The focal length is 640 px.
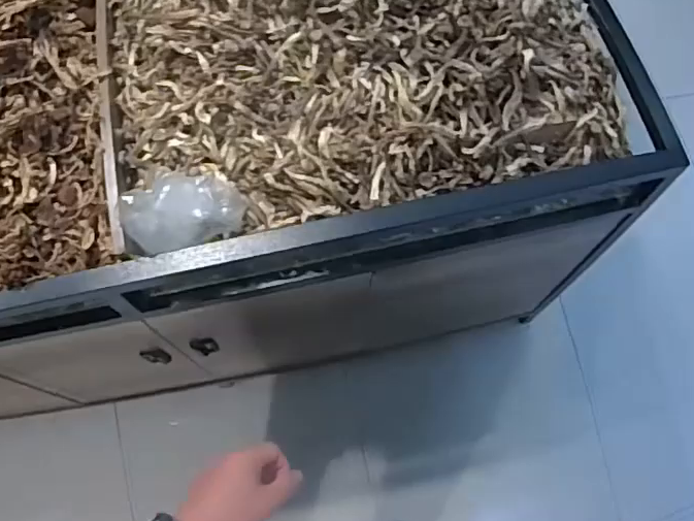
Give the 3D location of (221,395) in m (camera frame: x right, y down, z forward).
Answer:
(-0.314, 0.341, 1.551)

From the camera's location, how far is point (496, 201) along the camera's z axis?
85.6 centimetres

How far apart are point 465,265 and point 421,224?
19.7 cm

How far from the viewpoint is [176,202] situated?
721mm

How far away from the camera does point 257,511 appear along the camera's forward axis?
20.85 inches

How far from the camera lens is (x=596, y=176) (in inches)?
33.53

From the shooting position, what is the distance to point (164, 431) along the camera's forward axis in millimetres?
1524

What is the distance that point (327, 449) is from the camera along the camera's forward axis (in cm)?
148.7

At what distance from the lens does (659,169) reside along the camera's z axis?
83.8cm

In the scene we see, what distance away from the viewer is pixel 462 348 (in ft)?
5.36

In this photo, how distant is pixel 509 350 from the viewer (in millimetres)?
1626

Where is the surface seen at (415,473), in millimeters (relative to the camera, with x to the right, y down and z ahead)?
(168, 516, 1472)

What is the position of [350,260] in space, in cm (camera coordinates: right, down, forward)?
(0.5, 0.0, 86.9)
